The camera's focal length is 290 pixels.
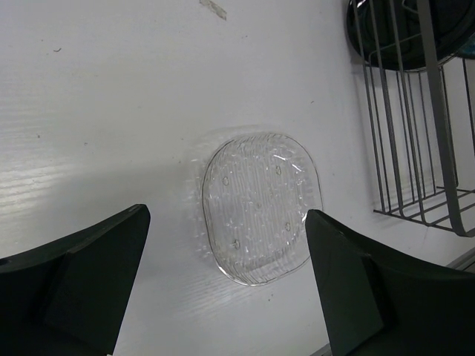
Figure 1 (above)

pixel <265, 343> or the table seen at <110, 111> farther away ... pixel <265, 343>
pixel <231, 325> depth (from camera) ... 27.5 cm
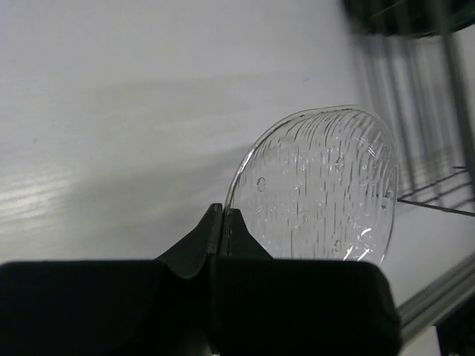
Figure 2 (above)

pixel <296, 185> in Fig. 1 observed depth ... 32.4 cm
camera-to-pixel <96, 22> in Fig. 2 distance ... 21.3 cm
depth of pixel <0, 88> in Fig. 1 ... 19.5 cm
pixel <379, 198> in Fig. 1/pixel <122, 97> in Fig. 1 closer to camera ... pixel <122, 97> in Fig. 1
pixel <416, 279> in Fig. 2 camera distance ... 37.4 cm
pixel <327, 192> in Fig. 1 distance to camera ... 34.9 cm
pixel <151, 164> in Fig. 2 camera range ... 22.6 cm
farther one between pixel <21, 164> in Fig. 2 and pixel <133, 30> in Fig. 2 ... pixel <133, 30> in Fig. 2
